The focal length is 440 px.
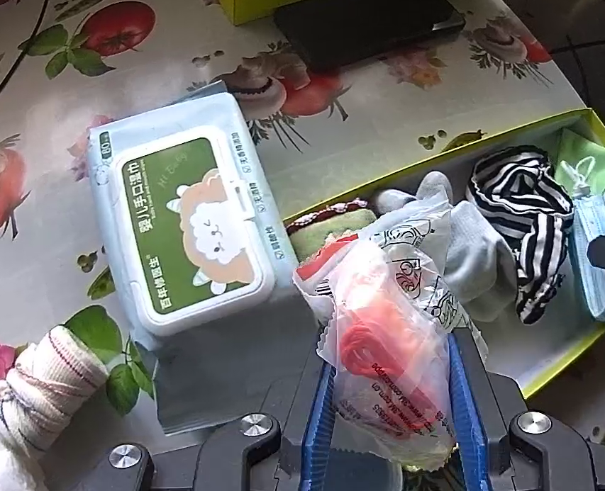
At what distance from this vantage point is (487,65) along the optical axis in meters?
0.343

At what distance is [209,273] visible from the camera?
7.49 inches

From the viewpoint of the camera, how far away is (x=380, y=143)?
30.0 centimetres

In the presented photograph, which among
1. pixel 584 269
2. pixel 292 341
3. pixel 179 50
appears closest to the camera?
pixel 292 341

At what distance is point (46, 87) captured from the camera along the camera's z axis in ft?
0.949

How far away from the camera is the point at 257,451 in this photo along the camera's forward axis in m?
0.078

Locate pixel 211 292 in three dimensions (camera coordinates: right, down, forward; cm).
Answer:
(-4.0, 2.1, 18.7)

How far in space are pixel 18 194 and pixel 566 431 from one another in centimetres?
32.5

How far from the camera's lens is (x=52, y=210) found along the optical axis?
25.9 cm

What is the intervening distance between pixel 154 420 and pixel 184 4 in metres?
0.320

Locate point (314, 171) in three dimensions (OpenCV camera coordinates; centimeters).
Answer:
(0.7, -4.9, 28.8)

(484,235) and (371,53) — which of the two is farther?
(371,53)

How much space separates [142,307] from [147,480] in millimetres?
120

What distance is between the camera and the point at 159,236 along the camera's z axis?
194mm

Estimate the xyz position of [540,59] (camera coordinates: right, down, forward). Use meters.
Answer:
(0.225, -0.185, 0.352)

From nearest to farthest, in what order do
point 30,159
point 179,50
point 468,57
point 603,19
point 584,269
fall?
1. point 584,269
2. point 30,159
3. point 179,50
4. point 468,57
5. point 603,19

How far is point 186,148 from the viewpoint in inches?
8.35

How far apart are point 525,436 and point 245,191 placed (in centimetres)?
16.6

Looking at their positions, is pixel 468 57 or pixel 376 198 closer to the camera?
pixel 376 198

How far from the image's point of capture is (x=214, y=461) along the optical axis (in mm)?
74

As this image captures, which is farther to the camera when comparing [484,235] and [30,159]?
[30,159]

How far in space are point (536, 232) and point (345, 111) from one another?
0.160m

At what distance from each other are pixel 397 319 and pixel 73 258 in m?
0.227
